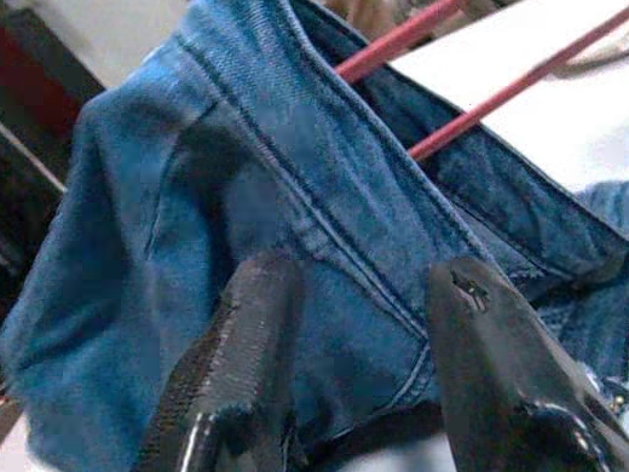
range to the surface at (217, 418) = 5.6 cm
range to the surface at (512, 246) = 22.2 cm
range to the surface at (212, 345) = 6.5 cm
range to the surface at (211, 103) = 14.1 cm
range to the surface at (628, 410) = 22.2 cm
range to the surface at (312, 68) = 14.5 cm
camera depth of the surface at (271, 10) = 14.2 cm
